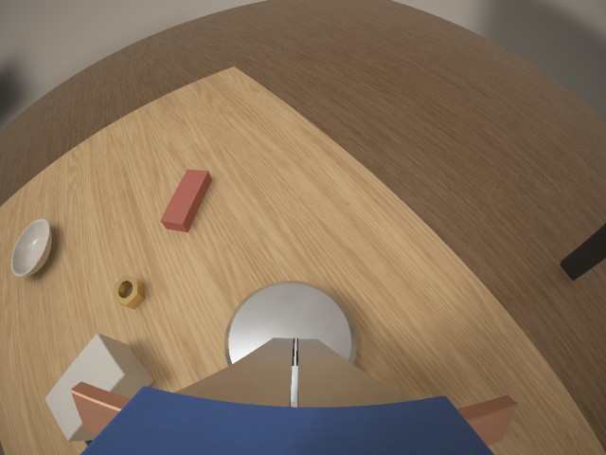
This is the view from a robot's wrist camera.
- What's the distance to the spot at pixel x=493, y=373 from the camera position? I need it in centimeters.
- Approximately 16.7 cm.
- Any idea how far the nut @ x=123, y=291 is from the can @ x=290, y=319? I need it in centimeters.
- Approximately 15.8 cm.
- Could you tell me how far apart the block @ x=98, y=371 and the bowl @ x=31, y=248 really are? I need it in centimeters.
- Approximately 24.0 cm.
- What's the straight distance from the spot at pixel x=493, y=373 over to the spot at pixel x=110, y=305? I need it in centimeters.
- Approximately 33.8 cm.
